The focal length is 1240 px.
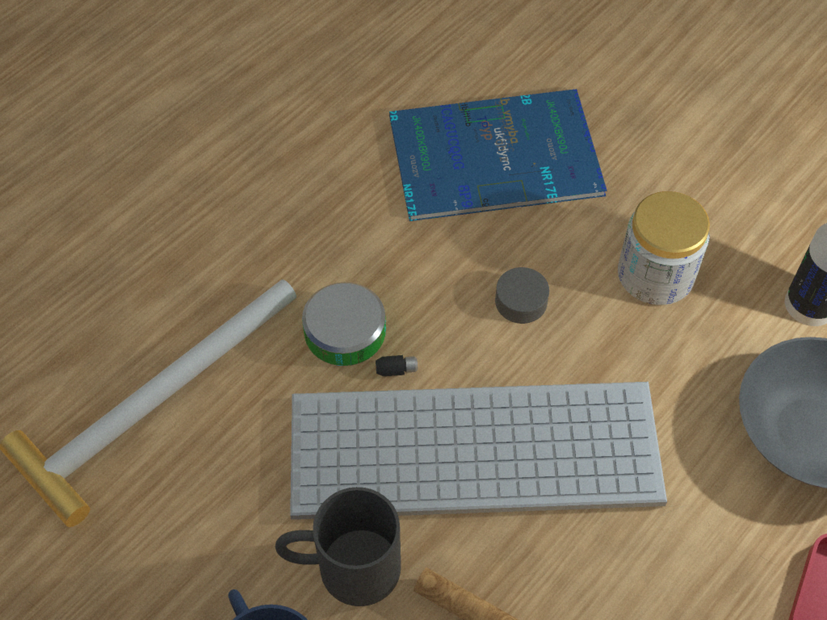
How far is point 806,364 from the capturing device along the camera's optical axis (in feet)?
4.072

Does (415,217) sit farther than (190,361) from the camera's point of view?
Yes

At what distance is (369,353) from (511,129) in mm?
337

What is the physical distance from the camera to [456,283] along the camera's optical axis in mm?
1319

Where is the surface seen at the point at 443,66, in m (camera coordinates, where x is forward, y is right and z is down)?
(1.482, 0.036, -0.292)

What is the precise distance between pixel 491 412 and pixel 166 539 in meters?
0.336

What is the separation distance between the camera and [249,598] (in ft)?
3.732

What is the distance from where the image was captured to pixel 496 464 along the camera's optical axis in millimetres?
1193

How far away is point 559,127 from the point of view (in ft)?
4.652

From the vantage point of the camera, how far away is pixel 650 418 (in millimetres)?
1218

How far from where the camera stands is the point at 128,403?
1.215m

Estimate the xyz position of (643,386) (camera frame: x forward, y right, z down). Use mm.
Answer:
(1237, 230, 76)

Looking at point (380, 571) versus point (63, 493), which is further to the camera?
point (63, 493)

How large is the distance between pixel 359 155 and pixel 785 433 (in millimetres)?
556

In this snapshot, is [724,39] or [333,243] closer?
[333,243]

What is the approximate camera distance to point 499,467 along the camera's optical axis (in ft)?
3.896

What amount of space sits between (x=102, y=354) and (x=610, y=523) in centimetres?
54.2
